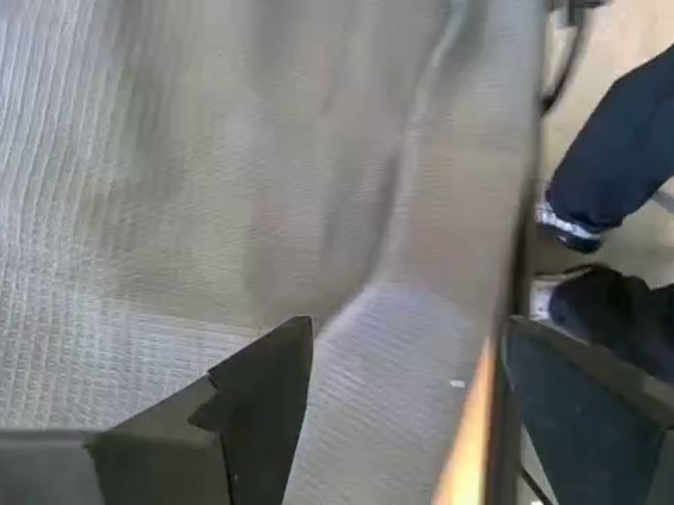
Question: From the camera's point of view, is pixel (312, 34) or pixel (525, 386) farther away? Tell me briefly.
Answer: Looks like pixel (312, 34).

Question: How far away from the viewer does the towel seen at (197, 184) sit? Answer in a sentence.
Answer: It's roughly 195 millimeters from the lens.

Question: What's the distance to pixel (624, 313) from the camera position? Tell me briefly.
Answer: Roughly 678 millimeters from the viewpoint.

Question: Please report how much more distance separates the camera from pixel (485, 330) than from pixel (30, 233). Answer in a sentence.
Answer: My estimate is 36 millimeters.

